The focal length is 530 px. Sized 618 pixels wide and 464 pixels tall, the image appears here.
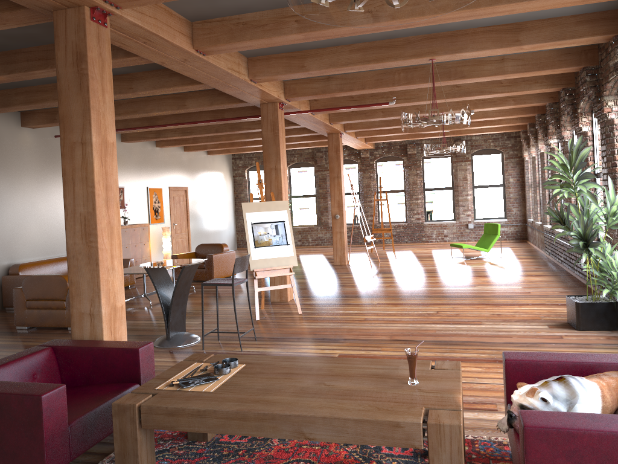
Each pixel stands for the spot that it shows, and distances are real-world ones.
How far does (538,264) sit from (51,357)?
9705 millimetres

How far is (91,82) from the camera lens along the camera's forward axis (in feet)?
13.1

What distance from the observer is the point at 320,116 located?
10.3 metres

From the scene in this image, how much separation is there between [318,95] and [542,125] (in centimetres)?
578

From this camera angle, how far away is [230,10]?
5089mm

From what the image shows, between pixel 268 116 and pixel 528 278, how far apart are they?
17.3ft

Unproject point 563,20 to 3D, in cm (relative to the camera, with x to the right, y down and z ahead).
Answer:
(275, -202, 577)

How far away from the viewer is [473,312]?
22.5 feet

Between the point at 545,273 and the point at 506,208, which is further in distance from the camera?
the point at 506,208

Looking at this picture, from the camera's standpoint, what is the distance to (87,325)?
404 cm

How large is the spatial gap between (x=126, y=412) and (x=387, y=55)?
4.90m

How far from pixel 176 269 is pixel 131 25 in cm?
732

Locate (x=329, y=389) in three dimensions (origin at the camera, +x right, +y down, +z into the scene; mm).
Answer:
(106, 955, 2805)

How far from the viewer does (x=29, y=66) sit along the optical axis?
5888 millimetres

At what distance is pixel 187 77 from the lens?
699 centimetres

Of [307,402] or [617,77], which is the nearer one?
[307,402]

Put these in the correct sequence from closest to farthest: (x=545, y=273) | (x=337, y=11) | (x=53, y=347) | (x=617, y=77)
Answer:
(x=337, y=11)
(x=53, y=347)
(x=617, y=77)
(x=545, y=273)

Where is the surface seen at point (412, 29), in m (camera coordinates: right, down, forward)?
(1.15, -1.98, 5.95)

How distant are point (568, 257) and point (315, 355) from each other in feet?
21.4

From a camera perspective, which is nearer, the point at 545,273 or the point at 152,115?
the point at 152,115

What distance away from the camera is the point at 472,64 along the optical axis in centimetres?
743

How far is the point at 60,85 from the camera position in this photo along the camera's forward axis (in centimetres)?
405

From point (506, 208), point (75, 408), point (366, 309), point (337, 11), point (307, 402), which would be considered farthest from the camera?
point (506, 208)
